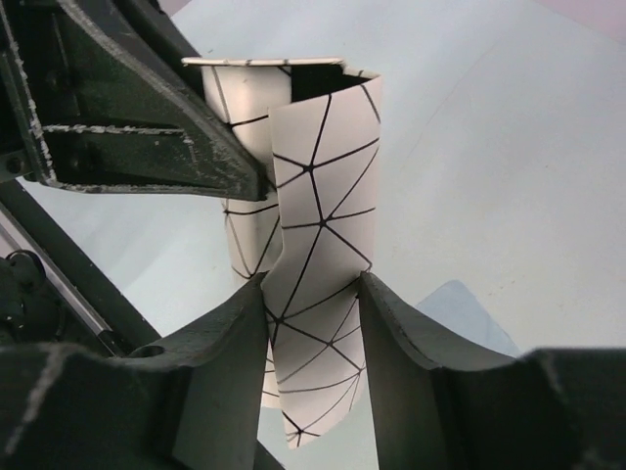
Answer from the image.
What is the depth value of the spot at pixel (453, 235) in inches?
=> Close to 17.9 inches.
What is the depth value of the spot at pixel (220, 321) in inches?
=> Close to 3.7 inches.
What is the depth value of the spot at pixel (313, 286) in inches?
=> Close to 5.6 inches.
